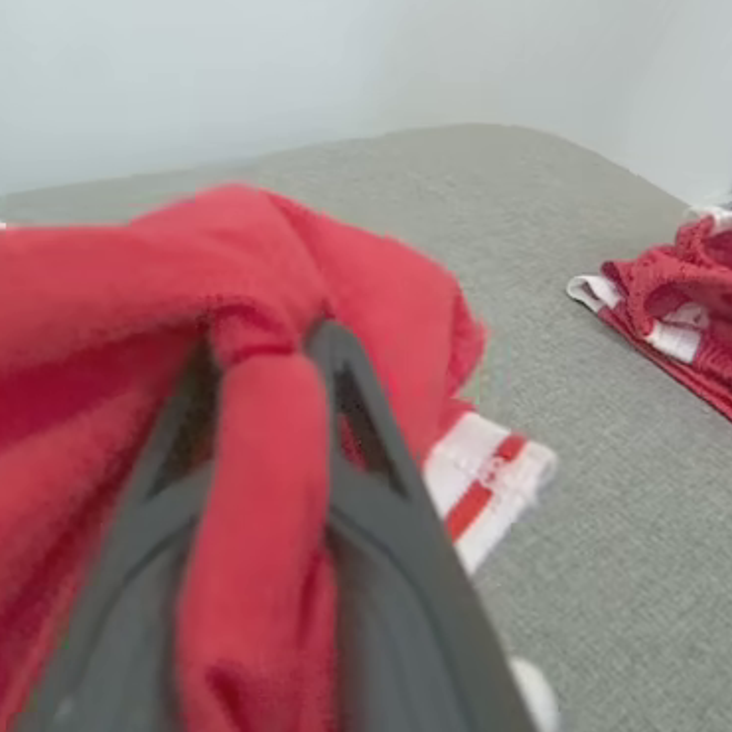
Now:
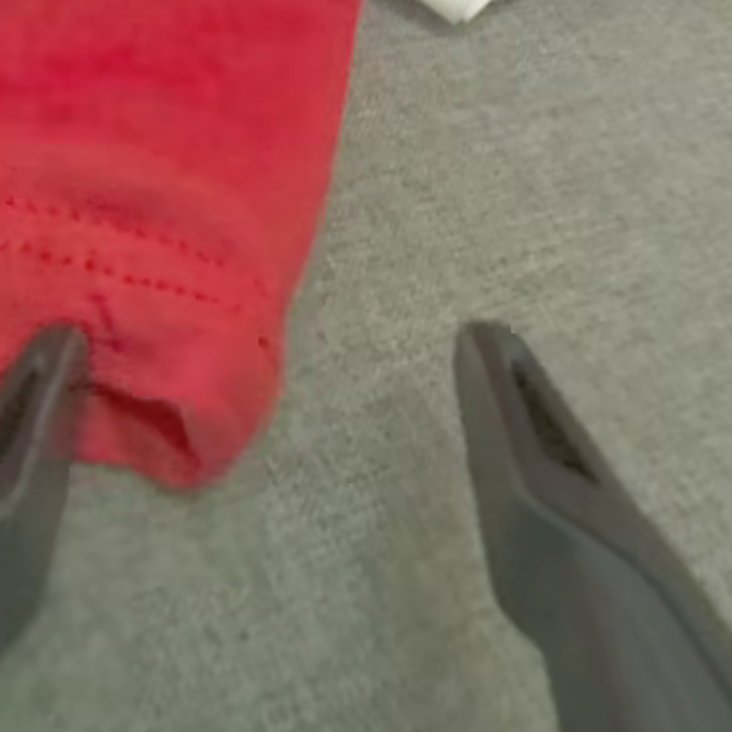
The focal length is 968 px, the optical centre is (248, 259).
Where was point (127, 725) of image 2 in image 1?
out of view
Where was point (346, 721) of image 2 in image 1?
out of view
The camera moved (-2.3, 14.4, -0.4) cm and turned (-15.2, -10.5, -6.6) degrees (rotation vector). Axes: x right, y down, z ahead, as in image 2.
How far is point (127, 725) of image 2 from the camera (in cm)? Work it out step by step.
Same point in image 1: out of view, so can't triangulate
Depth: about 8.6 cm
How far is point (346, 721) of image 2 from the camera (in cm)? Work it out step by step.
Same point in image 1: out of view, so can't triangulate
Depth: about 9.2 cm
